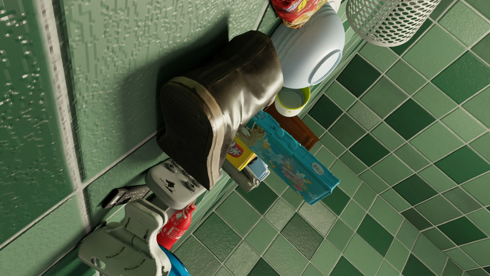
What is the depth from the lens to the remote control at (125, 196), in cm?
51.5
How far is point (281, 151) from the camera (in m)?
0.618
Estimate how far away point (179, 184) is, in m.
0.545
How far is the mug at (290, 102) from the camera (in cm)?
90.3
